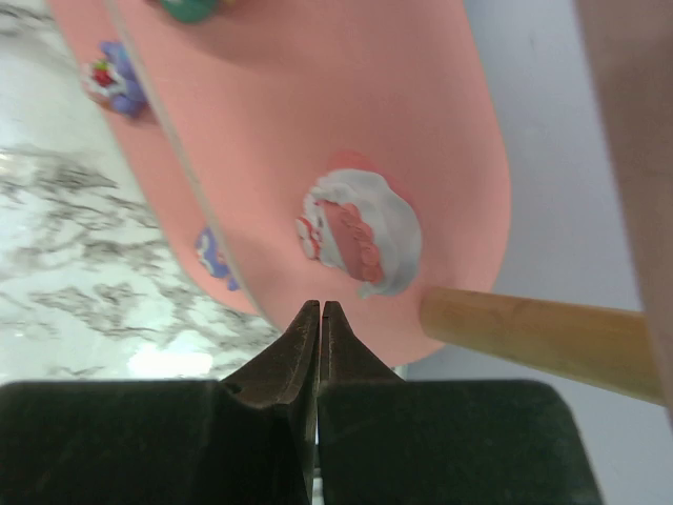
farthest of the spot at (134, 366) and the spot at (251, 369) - The spot at (134, 366)
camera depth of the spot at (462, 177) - 24cm
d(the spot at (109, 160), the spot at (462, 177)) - 26cm
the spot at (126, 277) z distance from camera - 33cm
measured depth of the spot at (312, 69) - 19cm
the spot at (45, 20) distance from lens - 30cm
